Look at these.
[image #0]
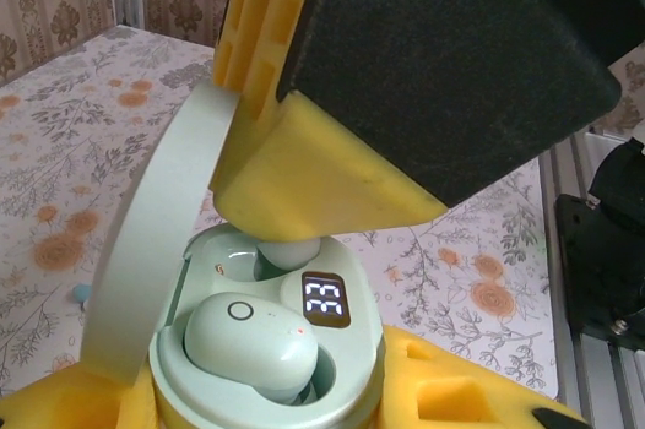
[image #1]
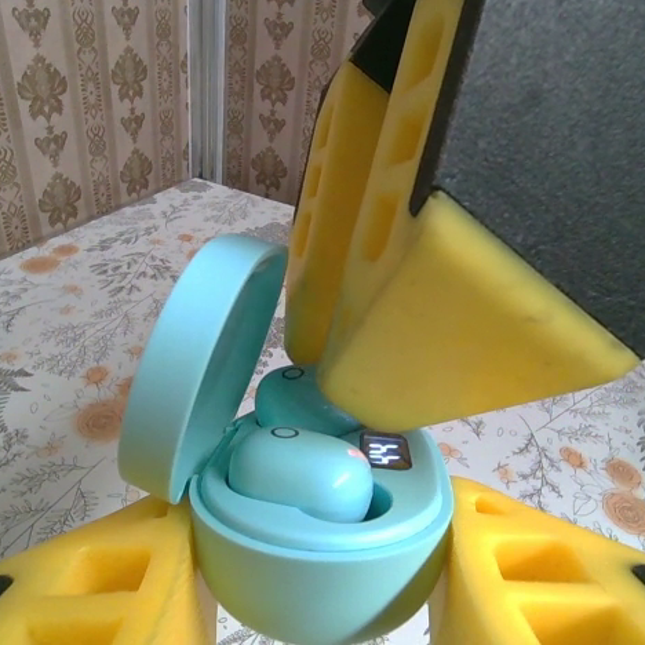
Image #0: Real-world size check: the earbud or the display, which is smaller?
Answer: the display
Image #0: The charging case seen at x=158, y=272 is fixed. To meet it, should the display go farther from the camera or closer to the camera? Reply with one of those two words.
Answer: closer
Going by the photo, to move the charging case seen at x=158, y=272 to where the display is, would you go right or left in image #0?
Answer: right
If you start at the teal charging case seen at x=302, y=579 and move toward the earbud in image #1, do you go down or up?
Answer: up
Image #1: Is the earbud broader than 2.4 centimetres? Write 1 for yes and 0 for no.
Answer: 0
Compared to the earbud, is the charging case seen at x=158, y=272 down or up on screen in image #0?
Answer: up
